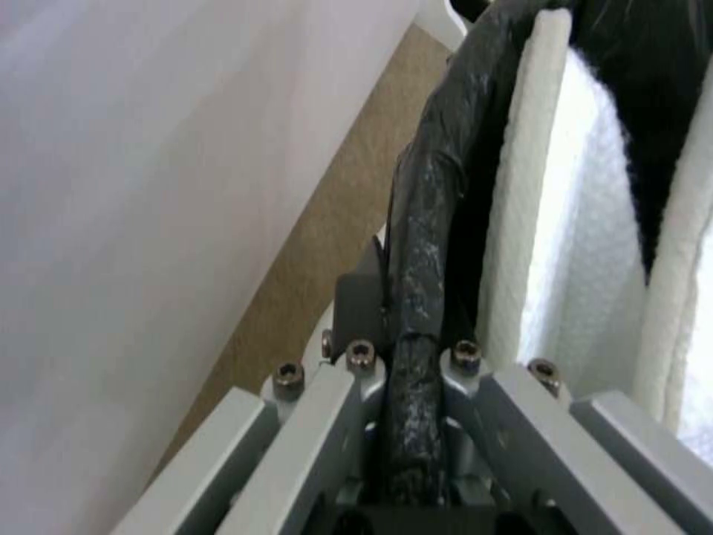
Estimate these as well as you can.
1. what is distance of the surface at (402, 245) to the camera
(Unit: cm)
Depth: 10.8 cm.
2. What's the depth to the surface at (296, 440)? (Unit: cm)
Maybe 7.3 cm.
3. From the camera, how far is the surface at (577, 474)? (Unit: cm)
Around 6.3 cm.
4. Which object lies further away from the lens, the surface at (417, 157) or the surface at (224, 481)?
The farther one is the surface at (417, 157).
